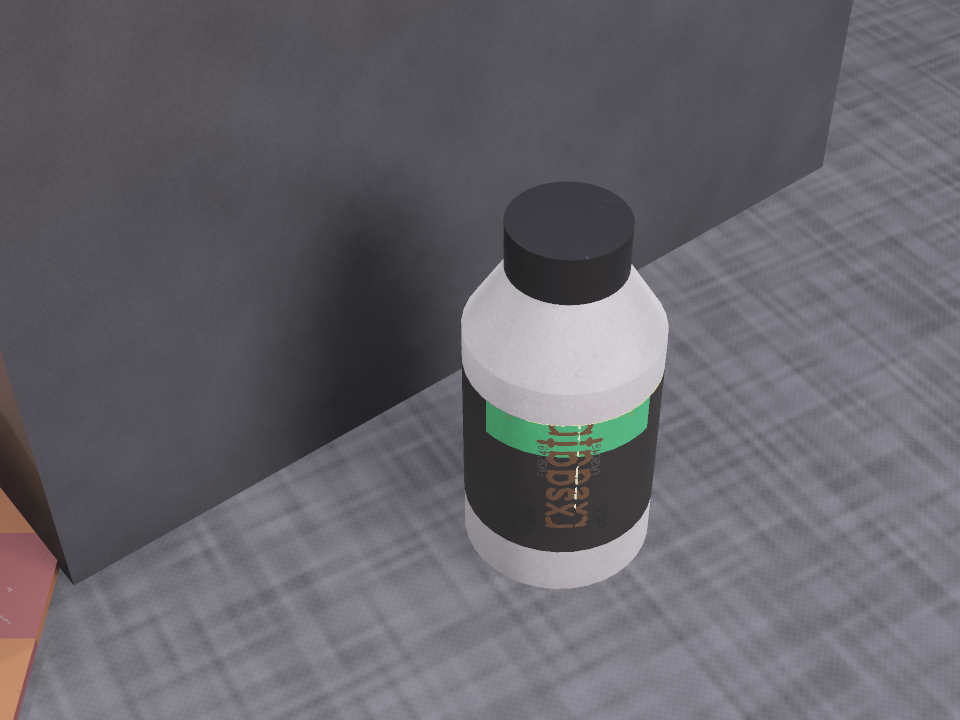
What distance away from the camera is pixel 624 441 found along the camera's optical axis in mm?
348

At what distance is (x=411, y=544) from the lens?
0.391 meters

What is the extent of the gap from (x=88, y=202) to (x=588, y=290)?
0.113m

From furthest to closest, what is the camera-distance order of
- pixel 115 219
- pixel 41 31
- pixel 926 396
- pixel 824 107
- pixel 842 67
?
1. pixel 842 67
2. pixel 824 107
3. pixel 926 396
4. pixel 115 219
5. pixel 41 31

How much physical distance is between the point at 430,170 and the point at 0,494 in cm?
15.0

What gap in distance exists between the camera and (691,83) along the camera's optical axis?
17.41 inches

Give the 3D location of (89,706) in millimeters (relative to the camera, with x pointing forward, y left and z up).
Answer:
(354, 96, -85)

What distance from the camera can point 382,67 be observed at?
0.355 meters

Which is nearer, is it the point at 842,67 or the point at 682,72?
the point at 682,72

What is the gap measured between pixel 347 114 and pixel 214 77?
0.138 ft

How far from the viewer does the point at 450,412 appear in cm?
42.9

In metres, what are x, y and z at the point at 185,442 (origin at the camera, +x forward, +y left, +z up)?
(0.380, 0.078, -0.022)

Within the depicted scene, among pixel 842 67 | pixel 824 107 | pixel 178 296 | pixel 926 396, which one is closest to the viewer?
pixel 178 296

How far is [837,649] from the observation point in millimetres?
365

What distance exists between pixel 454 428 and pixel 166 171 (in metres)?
0.131

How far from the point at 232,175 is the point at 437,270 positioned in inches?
3.34

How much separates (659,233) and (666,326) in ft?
0.434

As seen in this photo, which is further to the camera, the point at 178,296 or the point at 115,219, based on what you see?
the point at 178,296

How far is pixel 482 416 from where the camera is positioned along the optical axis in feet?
1.149

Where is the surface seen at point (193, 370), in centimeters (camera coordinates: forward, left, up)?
(36.8, 7.3, -0.3)

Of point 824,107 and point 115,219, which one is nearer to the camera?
point 115,219

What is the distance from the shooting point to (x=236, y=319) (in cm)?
36.9

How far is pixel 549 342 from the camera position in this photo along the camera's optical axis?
330mm
